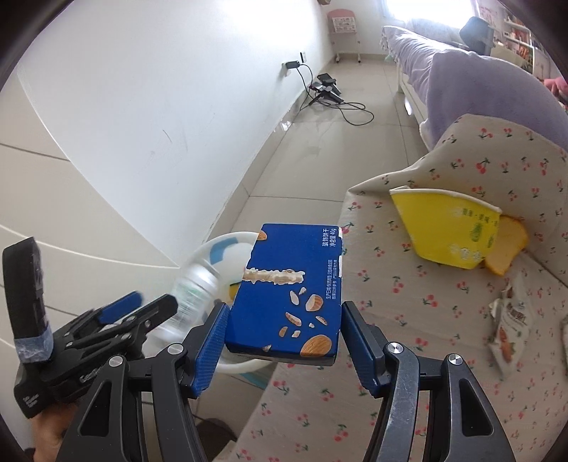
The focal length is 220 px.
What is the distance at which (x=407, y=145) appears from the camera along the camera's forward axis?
2.533 ft

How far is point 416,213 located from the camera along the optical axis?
18.8 cm

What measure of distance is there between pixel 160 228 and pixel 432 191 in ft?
1.763

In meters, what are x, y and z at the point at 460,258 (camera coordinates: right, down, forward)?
(0.169, 0.009, 0.162)

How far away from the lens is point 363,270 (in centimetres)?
21.9

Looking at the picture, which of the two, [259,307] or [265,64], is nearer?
[259,307]

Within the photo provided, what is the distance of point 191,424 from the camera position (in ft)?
0.141

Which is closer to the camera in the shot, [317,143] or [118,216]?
[118,216]

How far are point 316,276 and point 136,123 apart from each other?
0.497 metres

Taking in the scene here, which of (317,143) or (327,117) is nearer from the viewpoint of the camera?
(317,143)

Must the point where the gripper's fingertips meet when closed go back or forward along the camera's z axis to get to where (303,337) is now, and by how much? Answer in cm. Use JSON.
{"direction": "back", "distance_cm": 3.2}

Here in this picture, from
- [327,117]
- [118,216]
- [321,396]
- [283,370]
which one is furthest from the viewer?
[327,117]

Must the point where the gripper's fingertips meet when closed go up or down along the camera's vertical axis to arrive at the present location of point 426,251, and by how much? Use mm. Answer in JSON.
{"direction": "up", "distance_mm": 35}

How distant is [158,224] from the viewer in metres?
0.464

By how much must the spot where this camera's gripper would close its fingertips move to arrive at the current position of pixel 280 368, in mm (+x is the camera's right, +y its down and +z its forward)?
(-6, 77, 59)

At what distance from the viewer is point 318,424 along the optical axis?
0.495ft

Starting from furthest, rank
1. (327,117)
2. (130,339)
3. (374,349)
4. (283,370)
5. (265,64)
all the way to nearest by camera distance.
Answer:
(327,117)
(265,64)
(283,370)
(130,339)
(374,349)

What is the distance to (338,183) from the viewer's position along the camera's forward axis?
2.414ft

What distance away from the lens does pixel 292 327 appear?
0.333 feet

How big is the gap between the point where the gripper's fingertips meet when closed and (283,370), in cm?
9.7

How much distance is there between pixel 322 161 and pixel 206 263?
2.239 feet

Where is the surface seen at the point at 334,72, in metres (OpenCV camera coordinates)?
(0.463, -1.687, 1.547)

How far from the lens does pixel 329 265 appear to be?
0.124 metres

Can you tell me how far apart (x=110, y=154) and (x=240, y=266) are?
358mm

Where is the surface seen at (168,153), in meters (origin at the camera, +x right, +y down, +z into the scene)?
(-0.288, -0.235, 0.445)

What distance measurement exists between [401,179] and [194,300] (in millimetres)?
330

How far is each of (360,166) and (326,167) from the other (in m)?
0.130
